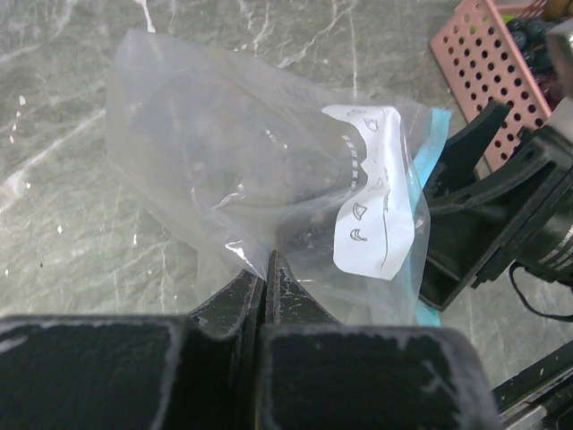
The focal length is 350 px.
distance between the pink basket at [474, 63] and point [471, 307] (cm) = 26.0
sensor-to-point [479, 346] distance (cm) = 32.1
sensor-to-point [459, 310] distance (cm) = 32.6
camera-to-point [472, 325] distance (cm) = 32.5
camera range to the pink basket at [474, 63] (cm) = 37.8
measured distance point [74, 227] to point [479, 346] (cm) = 35.1
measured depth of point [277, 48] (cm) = 33.6
